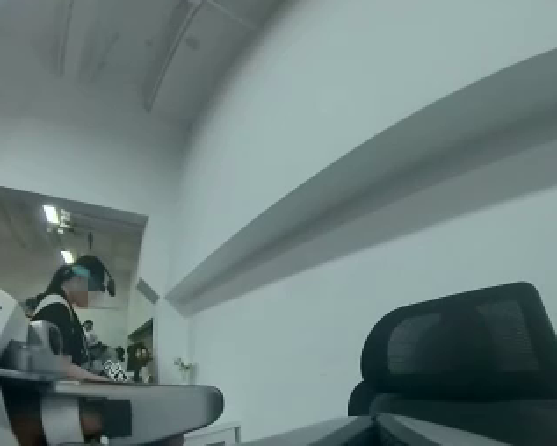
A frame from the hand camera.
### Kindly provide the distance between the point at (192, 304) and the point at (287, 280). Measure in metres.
1.282 m

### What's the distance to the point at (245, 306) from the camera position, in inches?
46.8 in

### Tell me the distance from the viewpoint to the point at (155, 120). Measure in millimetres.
2739 mm

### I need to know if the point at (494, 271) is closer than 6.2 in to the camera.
no

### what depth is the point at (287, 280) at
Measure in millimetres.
943 mm

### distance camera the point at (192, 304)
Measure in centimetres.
196.7 cm

